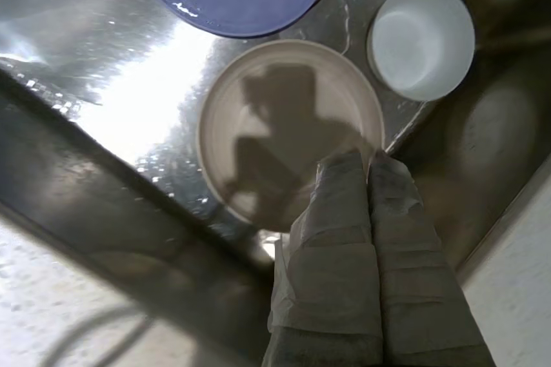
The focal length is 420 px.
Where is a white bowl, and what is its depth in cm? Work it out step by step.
Pixel: (422, 33)
Edge pixels: (376, 17), (470, 64)
Size in pixels = sqrt((470 - 376)**2 + (64 - 17)**2) = 105 px
True size ~ 11.7 cm
Depth = focal length * true size / size in pixels = 420 * 11.7 / 105 = 46.8 cm
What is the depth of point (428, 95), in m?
0.462
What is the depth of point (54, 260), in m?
0.210
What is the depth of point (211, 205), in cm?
43.2
